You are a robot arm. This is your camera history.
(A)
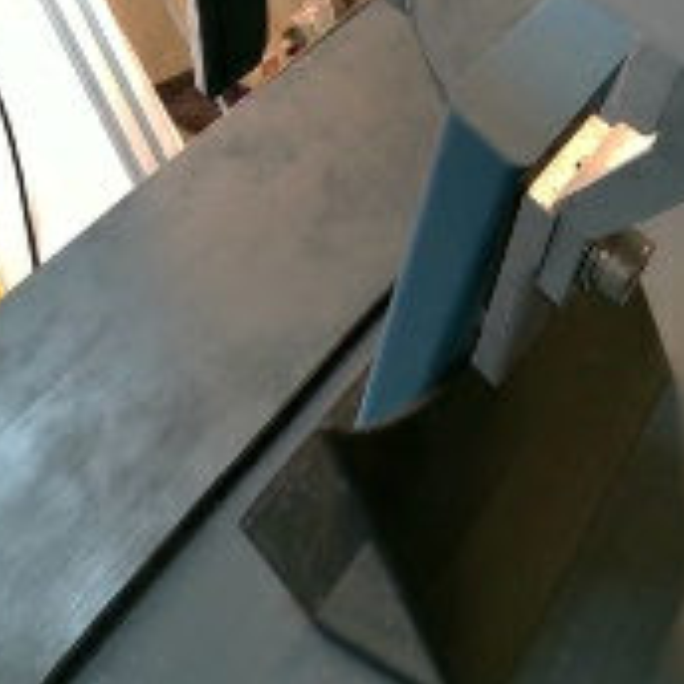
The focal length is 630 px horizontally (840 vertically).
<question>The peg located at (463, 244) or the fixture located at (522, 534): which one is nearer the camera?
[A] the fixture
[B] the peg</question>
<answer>B</answer>
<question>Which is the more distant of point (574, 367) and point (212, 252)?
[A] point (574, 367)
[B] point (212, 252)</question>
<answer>B</answer>
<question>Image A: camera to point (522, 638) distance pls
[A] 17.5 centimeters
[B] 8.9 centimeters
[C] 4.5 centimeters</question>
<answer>A</answer>
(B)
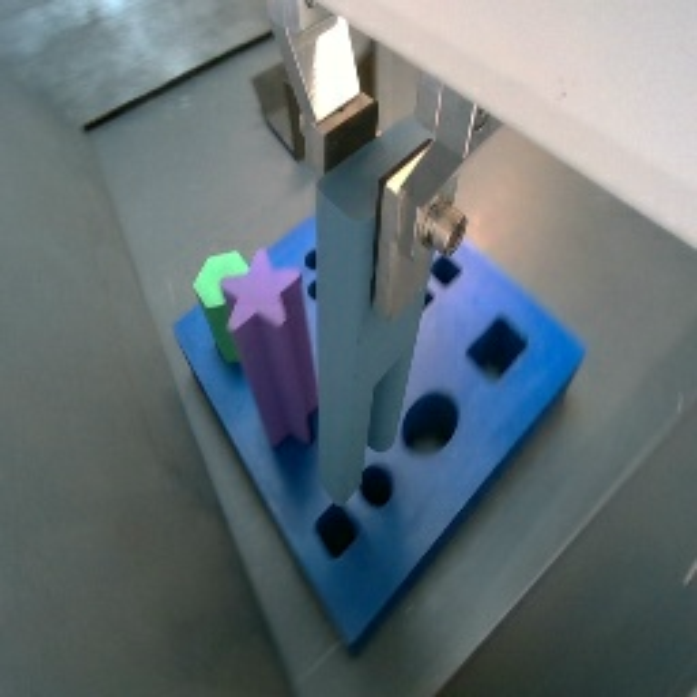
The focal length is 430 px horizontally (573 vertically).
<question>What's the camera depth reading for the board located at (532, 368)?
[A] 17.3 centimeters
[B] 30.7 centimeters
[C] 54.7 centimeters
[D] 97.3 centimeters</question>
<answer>B</answer>
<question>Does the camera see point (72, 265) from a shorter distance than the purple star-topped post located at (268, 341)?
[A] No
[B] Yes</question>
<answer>A</answer>
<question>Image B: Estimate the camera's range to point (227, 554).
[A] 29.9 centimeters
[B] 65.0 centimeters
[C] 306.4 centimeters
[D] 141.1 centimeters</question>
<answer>A</answer>
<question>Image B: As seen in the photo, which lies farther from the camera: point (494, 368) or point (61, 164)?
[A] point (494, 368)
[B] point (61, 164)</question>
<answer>B</answer>
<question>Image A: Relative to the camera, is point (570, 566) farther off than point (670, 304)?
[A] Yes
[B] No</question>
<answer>B</answer>
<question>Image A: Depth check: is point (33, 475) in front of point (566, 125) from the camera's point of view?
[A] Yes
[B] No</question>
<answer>B</answer>
